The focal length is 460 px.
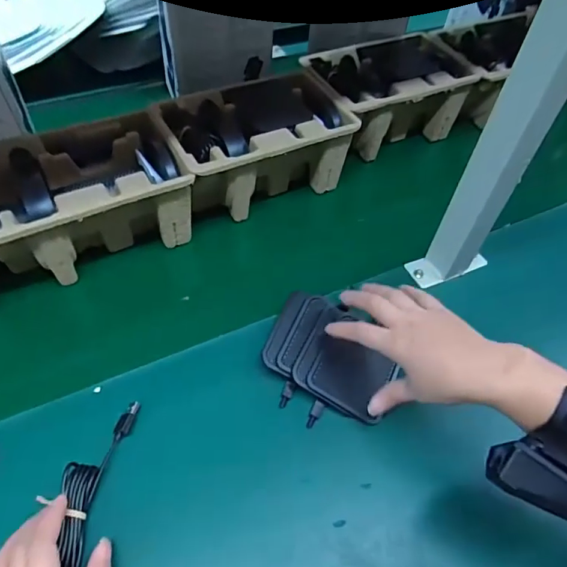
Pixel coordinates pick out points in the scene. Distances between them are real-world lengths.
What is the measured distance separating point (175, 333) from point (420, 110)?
48.6 cm

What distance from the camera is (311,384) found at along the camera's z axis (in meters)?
0.435

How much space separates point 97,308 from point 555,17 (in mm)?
524

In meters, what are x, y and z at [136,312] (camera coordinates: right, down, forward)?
(-0.188, 0.036, 0.584)

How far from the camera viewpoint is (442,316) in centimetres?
38.4

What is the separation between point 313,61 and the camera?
649mm

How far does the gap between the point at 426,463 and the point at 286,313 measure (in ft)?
0.651

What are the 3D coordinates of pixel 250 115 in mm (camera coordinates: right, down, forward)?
(-40, -205, 558)

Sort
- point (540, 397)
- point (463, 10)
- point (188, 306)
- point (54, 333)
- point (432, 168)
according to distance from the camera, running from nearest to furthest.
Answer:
point (540, 397) < point (54, 333) < point (188, 306) < point (432, 168) < point (463, 10)

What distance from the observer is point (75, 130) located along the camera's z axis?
0.523m

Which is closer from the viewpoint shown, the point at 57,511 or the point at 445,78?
the point at 57,511

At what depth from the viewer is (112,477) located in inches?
16.89

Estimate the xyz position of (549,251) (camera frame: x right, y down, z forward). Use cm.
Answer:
(51.5, -6.2, 88.6)

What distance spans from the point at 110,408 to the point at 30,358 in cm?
14.6

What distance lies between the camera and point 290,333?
1.543 ft

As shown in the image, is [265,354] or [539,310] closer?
[265,354]

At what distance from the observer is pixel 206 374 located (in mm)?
480

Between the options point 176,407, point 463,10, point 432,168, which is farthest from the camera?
point 463,10

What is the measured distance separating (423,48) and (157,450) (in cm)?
67.3

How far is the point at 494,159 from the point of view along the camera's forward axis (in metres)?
0.420

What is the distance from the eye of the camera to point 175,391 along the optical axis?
1.542 feet

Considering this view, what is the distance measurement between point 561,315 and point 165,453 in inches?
31.86

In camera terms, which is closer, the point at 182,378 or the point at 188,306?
the point at 182,378
